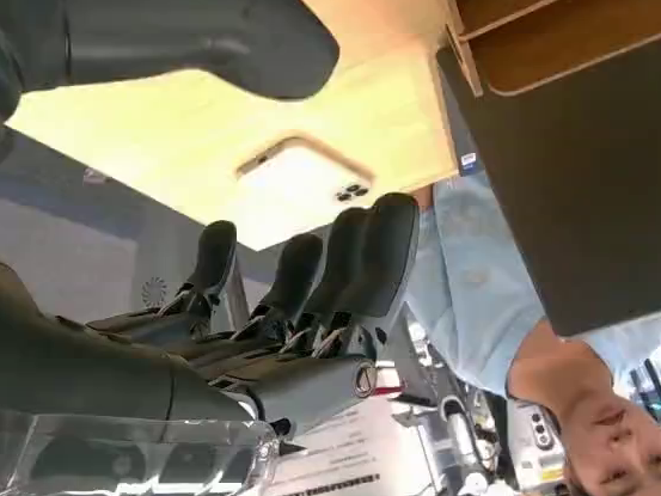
Compute the depth of the white phone at (298, 177) in camera coordinates. Report lengths in m. I'd say 0.536 m.
Compute the depth of the surface at (176, 141) in camera coordinates. Report lengths in m. I'd say 0.445 m.
Compute the depth of the surface at (465, 396) in camera coordinates. Report lengths in m. I'd say 2.066 m.
